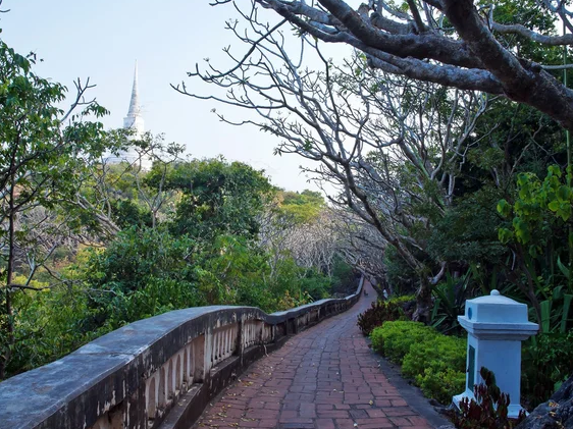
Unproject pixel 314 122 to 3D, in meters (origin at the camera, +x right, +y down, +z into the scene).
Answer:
(0.46, -1.50, 9.07)

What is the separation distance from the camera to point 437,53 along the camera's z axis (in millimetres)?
3896

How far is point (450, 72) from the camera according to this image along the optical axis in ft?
14.2

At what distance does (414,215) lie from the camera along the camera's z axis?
12364mm

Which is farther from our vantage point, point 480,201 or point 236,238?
point 236,238

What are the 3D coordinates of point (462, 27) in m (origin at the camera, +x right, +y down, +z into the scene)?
(1.00, -1.07, 3.16)

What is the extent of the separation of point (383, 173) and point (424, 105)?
9.22ft

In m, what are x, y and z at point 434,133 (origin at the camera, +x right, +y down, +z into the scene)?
(3.93, -2.13, 14.66)

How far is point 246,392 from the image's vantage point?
5.62 meters

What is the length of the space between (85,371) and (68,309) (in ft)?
19.3

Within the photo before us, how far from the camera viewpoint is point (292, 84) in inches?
379

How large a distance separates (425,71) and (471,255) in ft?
12.4

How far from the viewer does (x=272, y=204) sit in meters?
25.8

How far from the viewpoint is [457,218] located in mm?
7963

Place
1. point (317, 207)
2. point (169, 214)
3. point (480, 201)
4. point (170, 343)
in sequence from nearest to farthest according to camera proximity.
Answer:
point (170, 343)
point (480, 201)
point (169, 214)
point (317, 207)

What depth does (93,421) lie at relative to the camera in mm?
2124

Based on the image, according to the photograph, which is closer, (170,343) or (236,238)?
(170,343)

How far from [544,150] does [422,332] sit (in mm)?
5609

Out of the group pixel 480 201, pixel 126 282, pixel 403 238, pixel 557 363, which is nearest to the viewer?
pixel 557 363

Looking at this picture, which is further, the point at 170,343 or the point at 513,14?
the point at 513,14

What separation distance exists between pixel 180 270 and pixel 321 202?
109 feet

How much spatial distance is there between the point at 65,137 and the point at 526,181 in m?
5.30

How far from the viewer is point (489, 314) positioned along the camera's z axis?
449 cm
